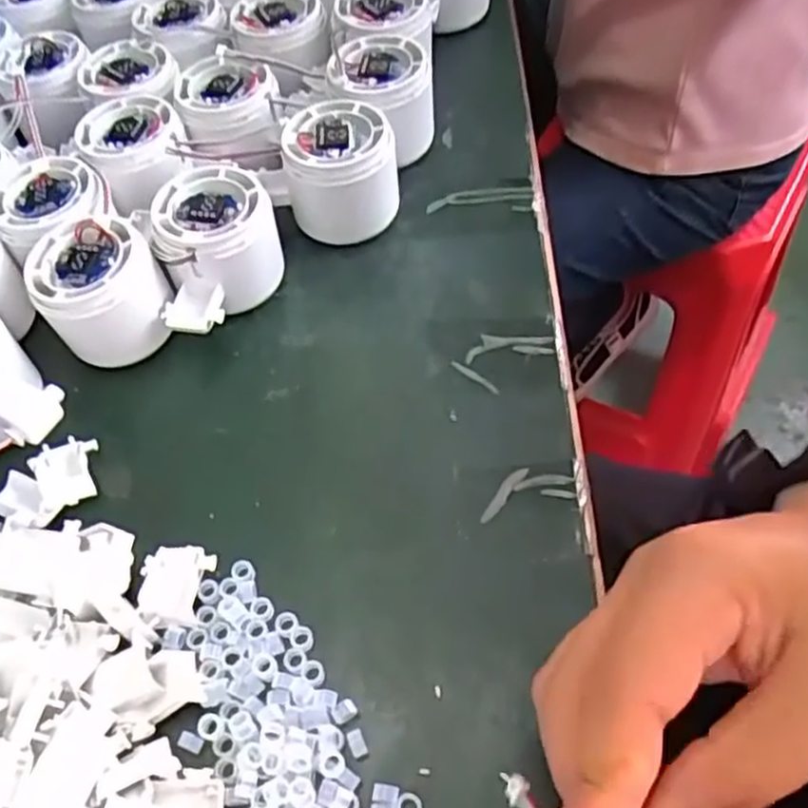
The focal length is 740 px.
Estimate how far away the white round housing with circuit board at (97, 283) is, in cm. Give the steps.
Opposite edges: (67, 224), (138, 363)
True span ≈ 7.7 cm
Span in pixels = sqrt((138 - 67)^2 + (363 - 224)^2) = 156 px
Depth = focal length * true span / span in pixels = 740 * 7.7 / 156 = 36.5 cm
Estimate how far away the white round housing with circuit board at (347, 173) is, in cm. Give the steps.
Opposite edges: (339, 100), (339, 247)
True span ≈ 7.8 cm
Span in pixels = 247 - 100 = 147 px
Depth = focal length * true span / span in pixels = 740 * 7.8 / 147 = 39.3 cm
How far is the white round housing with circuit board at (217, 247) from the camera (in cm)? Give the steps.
Opposite edges: (228, 165), (228, 317)
True span ≈ 7.7 cm
Span in pixels = 317 - 165 = 152 px
Depth = focal length * true span / span in pixels = 740 * 7.7 / 152 = 37.5 cm
